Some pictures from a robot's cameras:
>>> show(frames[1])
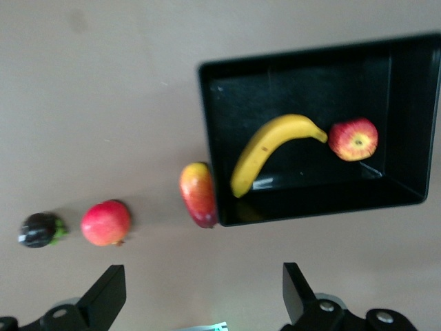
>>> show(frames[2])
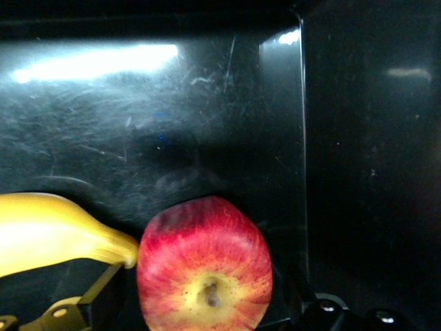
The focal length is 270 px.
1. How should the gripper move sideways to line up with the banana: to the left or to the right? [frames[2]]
left
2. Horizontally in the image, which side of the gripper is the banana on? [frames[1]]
right
